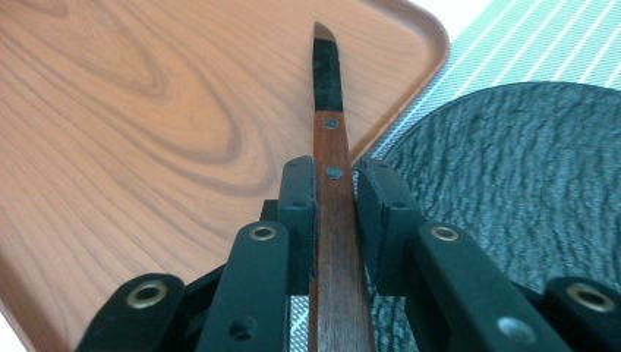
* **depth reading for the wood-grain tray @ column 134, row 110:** 18.5 cm
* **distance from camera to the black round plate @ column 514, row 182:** 15.0 cm
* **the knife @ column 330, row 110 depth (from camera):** 15.3 cm
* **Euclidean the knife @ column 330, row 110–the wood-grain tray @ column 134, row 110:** 11.7 cm
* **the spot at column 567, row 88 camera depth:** 15.8 cm
